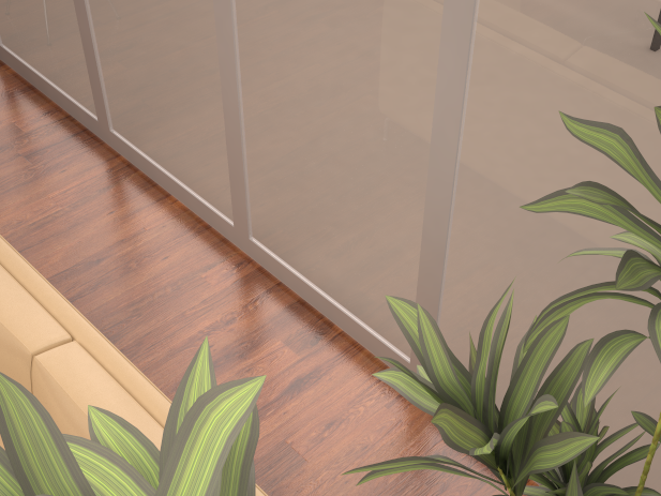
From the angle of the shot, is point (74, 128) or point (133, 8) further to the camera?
point (74, 128)

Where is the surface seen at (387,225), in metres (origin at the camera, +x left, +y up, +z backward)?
(-0.19, 0.07, -3.12)

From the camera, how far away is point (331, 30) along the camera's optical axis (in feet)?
9.44

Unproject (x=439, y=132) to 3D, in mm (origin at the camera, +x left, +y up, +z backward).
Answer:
(-311, 328, -2698)

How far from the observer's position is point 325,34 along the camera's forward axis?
2909mm

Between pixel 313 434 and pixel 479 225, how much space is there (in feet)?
3.40

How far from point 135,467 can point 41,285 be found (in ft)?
5.58

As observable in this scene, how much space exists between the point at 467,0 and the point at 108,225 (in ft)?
7.39

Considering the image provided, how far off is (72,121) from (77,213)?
28.4 inches

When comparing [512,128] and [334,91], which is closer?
[512,128]

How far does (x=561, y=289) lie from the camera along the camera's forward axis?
8.59 ft

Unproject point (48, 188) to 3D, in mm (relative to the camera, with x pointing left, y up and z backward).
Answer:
(1271, 268, -4341)

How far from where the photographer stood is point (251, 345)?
363 cm

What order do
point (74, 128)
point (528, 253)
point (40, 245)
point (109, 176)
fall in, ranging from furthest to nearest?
point (74, 128)
point (109, 176)
point (40, 245)
point (528, 253)

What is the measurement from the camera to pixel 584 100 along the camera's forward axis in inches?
88.9

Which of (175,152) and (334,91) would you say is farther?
(175,152)

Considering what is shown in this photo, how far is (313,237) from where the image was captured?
352 cm

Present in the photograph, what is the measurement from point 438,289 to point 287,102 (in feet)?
2.69

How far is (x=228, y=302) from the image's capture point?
3802mm

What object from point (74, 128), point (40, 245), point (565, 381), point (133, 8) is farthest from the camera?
point (74, 128)

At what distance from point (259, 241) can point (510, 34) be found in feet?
5.75

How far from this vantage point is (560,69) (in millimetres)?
2272

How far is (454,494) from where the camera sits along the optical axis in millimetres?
3127
